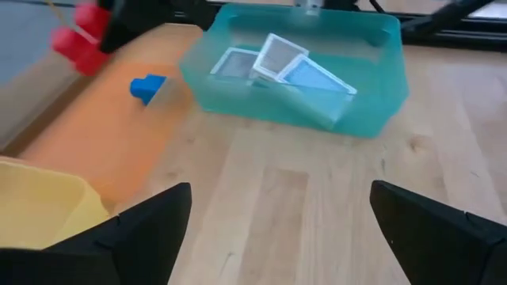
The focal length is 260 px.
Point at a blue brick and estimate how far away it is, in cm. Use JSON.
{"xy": [146, 87], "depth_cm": 33.0}
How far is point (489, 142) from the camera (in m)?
0.29
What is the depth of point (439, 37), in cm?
39.6
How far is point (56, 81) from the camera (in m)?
0.34
